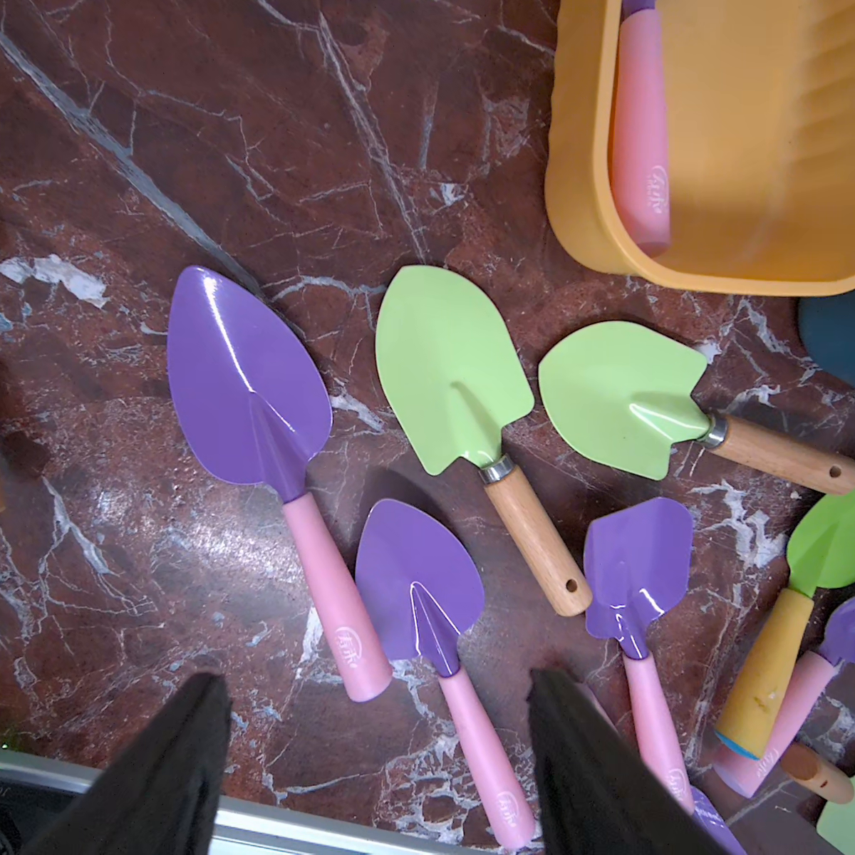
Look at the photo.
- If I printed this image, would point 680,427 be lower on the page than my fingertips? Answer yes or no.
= No.
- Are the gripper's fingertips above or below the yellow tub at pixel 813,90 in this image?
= Below.
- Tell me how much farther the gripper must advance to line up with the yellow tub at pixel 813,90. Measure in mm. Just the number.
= 229
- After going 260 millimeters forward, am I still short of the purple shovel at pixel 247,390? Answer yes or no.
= No.
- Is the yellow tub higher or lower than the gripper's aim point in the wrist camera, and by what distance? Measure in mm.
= up by 121
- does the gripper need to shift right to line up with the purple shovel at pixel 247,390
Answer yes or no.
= No.
